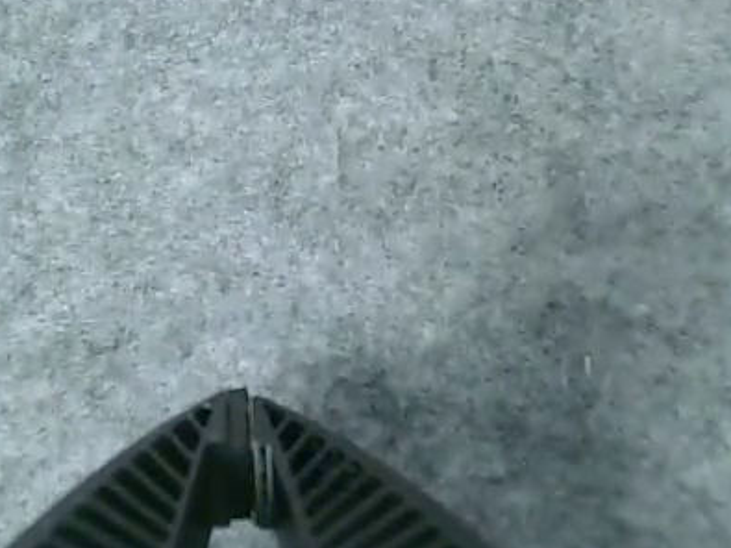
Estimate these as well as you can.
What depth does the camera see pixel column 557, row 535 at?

16.1 centimetres

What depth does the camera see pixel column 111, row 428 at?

16.6 centimetres

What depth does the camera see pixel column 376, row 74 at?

19.9 centimetres

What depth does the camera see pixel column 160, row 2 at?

20.7 centimetres

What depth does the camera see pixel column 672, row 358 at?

17.5 centimetres

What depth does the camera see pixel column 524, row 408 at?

17.0 centimetres

